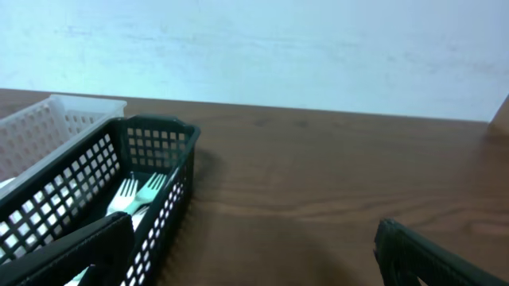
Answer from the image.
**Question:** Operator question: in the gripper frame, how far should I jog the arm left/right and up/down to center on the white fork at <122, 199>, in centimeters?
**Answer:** It's 16.9 cm left and 13.5 cm down.

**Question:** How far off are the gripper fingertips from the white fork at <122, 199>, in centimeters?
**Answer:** 29.4 cm, roughly.

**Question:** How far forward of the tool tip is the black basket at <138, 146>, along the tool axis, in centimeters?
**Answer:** The black basket at <138, 146> is 25.4 cm ahead.

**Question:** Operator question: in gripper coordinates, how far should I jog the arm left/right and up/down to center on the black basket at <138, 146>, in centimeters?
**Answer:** Shift 16.1 cm left and 8.5 cm down.

